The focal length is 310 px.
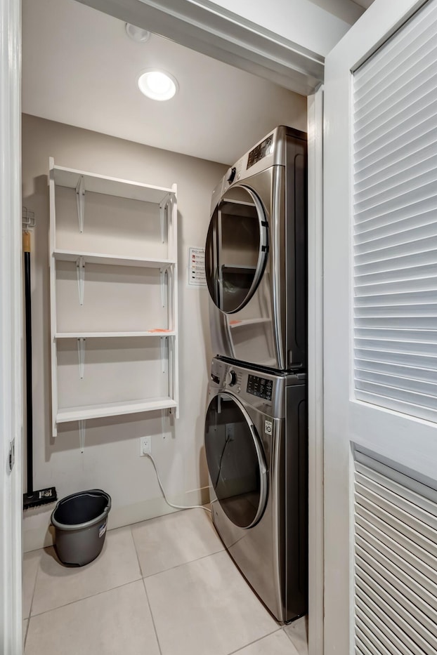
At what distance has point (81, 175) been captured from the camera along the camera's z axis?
1.60 metres

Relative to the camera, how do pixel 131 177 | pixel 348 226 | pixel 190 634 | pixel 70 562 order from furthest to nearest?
pixel 131 177
pixel 70 562
pixel 190 634
pixel 348 226

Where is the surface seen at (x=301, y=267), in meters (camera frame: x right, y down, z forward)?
(0.33, -0.24, 1.22)

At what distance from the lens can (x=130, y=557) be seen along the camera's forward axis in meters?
1.64

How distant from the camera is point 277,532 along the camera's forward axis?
121 cm

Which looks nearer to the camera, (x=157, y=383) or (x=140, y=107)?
(x=140, y=107)

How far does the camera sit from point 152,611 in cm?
134

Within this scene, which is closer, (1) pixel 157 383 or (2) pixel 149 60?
(2) pixel 149 60

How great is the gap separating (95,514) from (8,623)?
1250 millimetres

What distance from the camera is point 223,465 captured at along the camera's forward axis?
1639mm

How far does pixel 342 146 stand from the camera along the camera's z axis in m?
0.92

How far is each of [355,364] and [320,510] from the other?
1.89ft

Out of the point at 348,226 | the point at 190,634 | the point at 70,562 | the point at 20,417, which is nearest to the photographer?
the point at 20,417

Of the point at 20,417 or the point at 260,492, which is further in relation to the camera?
the point at 260,492

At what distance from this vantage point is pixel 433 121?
68 centimetres

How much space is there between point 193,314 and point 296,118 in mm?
1279

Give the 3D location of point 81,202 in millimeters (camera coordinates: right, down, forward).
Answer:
(-791, -725, 1775)

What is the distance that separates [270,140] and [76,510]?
211 cm

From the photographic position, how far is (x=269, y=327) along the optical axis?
1236 millimetres

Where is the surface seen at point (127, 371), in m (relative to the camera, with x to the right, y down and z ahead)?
(-0.57, 0.27, 1.91)

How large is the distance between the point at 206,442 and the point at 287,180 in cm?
146

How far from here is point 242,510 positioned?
1.46 metres

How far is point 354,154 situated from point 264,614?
180 cm
